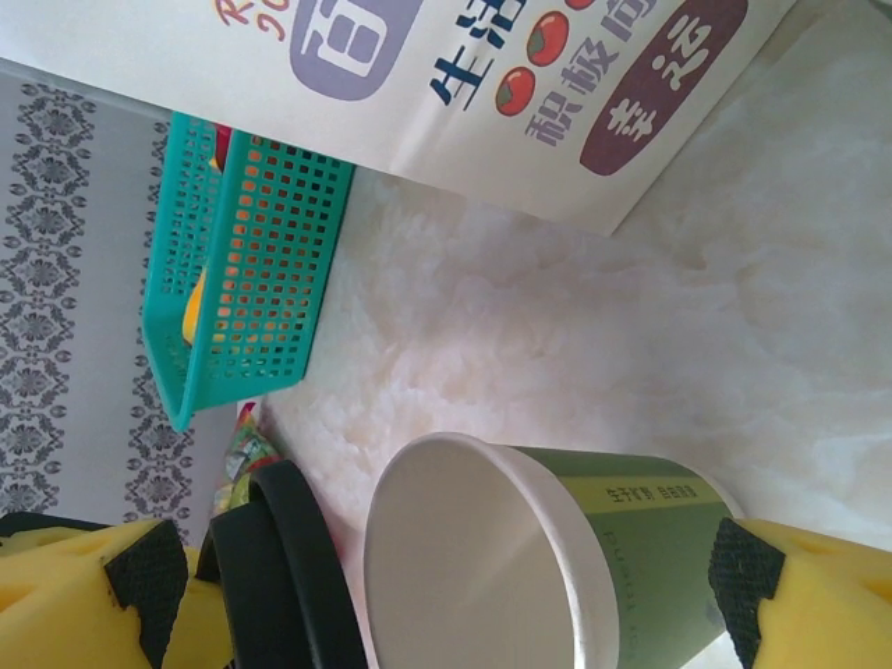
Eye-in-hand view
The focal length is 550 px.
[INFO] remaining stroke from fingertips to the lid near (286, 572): 1 centimeter
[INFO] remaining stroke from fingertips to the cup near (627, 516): 4 centimeters
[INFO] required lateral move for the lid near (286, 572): left
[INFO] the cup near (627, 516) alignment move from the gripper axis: 5 centimeters right, 3 centimeters down
